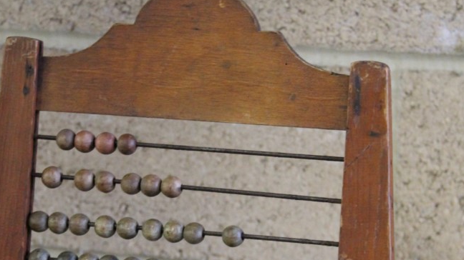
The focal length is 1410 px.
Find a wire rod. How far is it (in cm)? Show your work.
Location: (223, 151)
Edges: (36, 137), (343, 159)
Size in pixels = √((343 - 36)² + (159 - 137)²) = 308 px
Real size ≈ 26.8 cm
Distance from the camera = focal length · real size / size in pixels = 1410 · 26.8 / 308 = 122.7 cm
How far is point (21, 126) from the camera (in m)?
1.241
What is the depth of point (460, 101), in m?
1.444
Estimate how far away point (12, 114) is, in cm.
124.3
